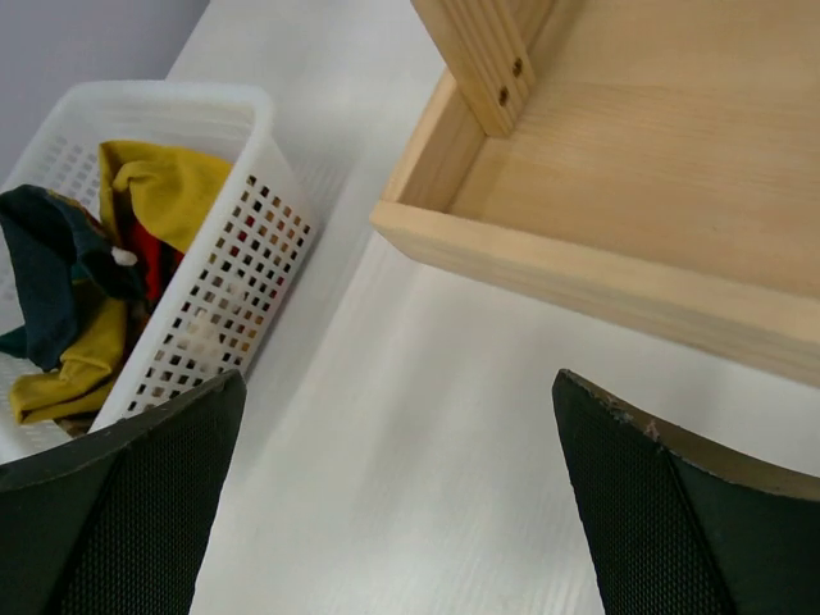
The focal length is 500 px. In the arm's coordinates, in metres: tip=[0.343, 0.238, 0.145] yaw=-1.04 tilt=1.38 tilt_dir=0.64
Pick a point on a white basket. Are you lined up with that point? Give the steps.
White basket: at (214, 313)
Where the gripper would land, going straight down: (525, 456)
Gap right in the picture ≈ -0.163 m
Gap up in the picture ≈ 0.090 m
Picture right, in the arm's axes = (cos(yaw), sin(yaw)) = (cos(-1.04), sin(-1.04)) = (0.506, -0.862)
Picture up, in the arm's axes = (-sin(yaw), cos(yaw)) = (0.862, 0.506)
Move = gap right × picture right + gap up × picture up = -0.163 × (0.506, -0.862) + 0.090 × (0.862, 0.506) = (-0.005, 0.186) m
Target = tip + move = (0.343, 0.238) + (-0.005, 0.186) = (0.338, 0.424) m
Length of the move = √((-0.005)² + 0.186²) = 0.186 m
Lined up (within 0.02 m)? 0.186 ≥ 0.02, so no
